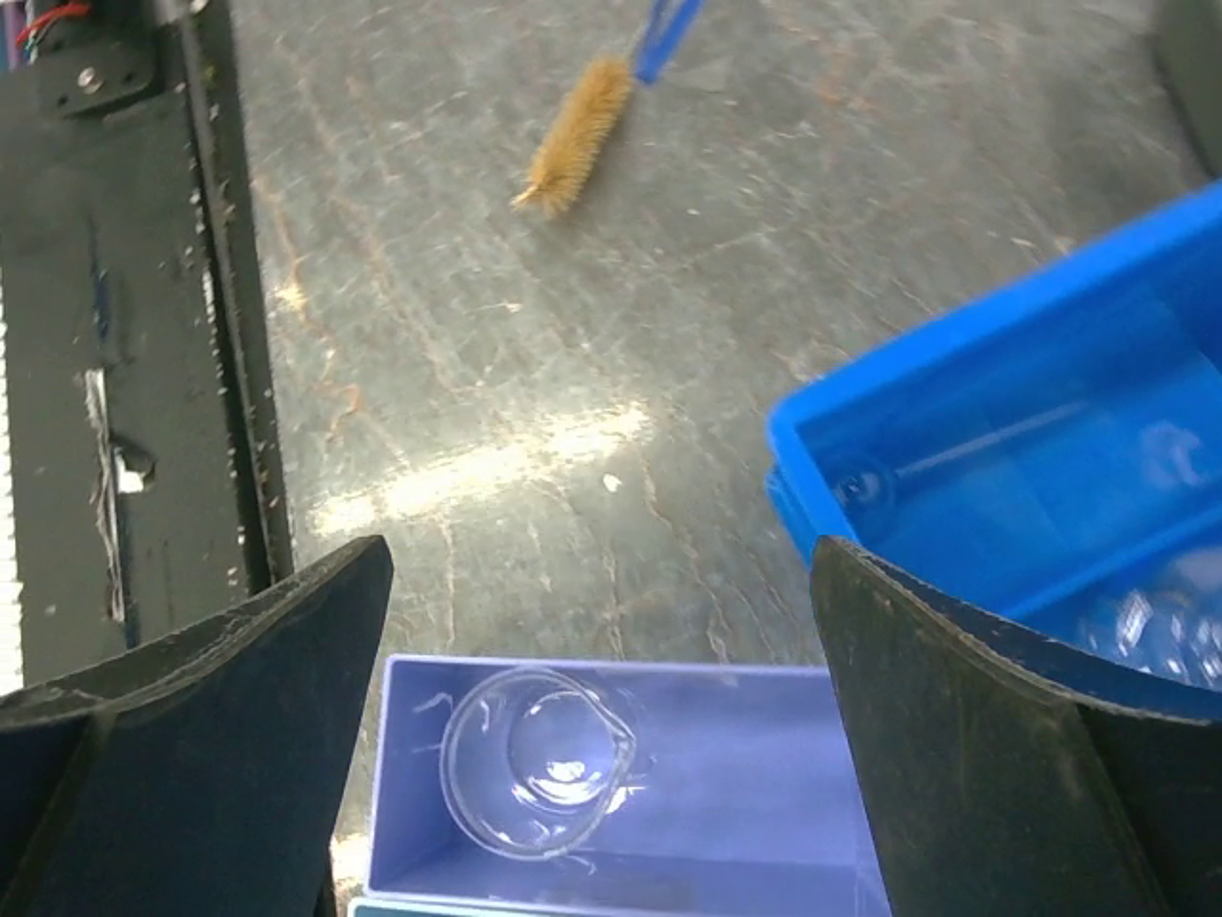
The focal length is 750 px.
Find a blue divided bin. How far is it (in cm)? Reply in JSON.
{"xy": [1024, 449], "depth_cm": 30.0}
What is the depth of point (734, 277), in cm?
34.3
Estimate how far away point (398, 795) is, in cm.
24.5
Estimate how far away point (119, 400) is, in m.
0.369
